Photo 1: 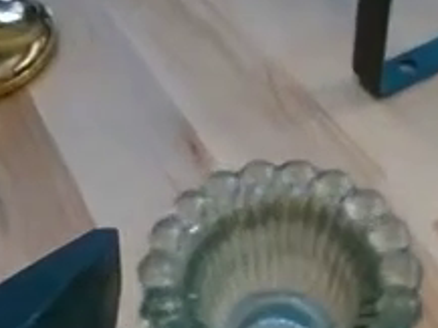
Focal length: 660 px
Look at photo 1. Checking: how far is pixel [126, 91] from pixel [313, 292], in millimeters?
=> about 157 millimetres
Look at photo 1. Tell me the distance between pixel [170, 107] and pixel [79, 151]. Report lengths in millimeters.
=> about 36 millimetres
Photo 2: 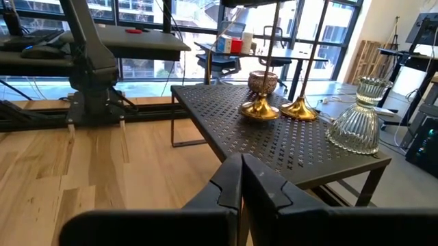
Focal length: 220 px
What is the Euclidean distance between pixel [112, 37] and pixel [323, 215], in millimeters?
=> about 1021 millimetres
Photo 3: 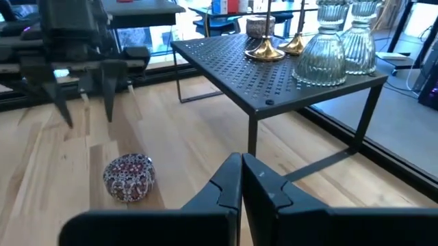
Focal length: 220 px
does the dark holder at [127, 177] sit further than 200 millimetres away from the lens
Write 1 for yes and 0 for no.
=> 1
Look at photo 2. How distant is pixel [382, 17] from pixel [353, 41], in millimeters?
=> about 676 millimetres
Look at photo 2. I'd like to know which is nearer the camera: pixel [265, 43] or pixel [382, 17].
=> pixel [265, 43]
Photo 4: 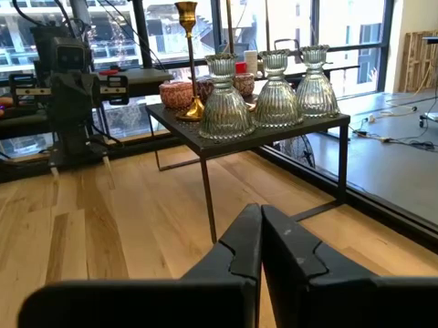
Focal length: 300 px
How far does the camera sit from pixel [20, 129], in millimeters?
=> about 965 millimetres
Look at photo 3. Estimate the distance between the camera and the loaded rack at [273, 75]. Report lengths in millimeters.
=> about 303 millimetres
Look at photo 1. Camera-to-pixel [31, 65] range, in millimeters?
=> about 249 millimetres
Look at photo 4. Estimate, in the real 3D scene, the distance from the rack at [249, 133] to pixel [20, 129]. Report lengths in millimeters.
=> about 902 millimetres
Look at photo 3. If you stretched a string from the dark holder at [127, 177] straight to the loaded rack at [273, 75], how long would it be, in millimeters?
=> about 233 millimetres
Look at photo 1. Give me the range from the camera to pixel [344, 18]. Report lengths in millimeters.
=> about 263 millimetres
